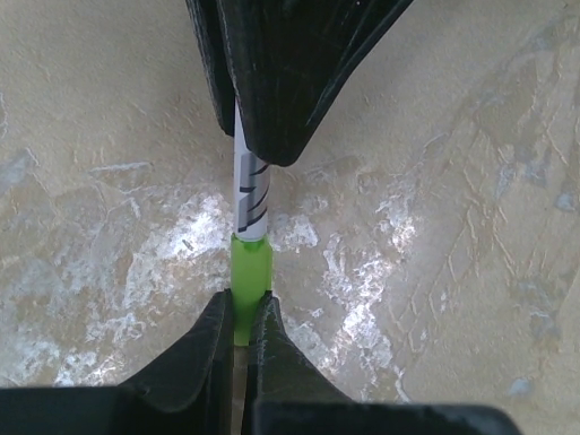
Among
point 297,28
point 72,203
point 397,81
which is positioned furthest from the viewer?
point 397,81

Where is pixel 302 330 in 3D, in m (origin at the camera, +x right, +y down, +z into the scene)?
(0.004, 0.041, 0.158)

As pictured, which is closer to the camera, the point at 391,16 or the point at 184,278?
the point at 391,16

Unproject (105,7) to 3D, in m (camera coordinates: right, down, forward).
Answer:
(-0.072, -0.081, 0.170)

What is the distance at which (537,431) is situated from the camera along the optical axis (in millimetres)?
162

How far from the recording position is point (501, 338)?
16.8cm

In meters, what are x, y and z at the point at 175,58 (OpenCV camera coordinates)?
(-0.044, -0.061, 0.170)

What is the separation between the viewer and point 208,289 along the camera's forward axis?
156mm

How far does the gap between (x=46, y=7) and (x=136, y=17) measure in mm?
34

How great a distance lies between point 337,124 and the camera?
6.85 inches

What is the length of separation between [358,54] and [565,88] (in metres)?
0.13

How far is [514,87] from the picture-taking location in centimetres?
18.8

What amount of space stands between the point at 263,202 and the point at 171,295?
2.20 inches

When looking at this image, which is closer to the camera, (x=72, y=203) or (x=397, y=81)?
(x=72, y=203)

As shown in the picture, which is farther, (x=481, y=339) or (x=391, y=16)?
(x=481, y=339)

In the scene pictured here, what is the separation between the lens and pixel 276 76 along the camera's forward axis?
98 mm

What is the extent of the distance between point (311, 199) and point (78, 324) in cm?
9.4

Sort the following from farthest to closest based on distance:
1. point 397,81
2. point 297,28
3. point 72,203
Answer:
point 397,81, point 72,203, point 297,28

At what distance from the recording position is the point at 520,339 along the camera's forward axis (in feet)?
0.55

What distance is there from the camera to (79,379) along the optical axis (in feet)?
0.47

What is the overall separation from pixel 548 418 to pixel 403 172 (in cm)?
10.7

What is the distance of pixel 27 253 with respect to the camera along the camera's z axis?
0.490 feet

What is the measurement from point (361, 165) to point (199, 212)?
0.06 metres
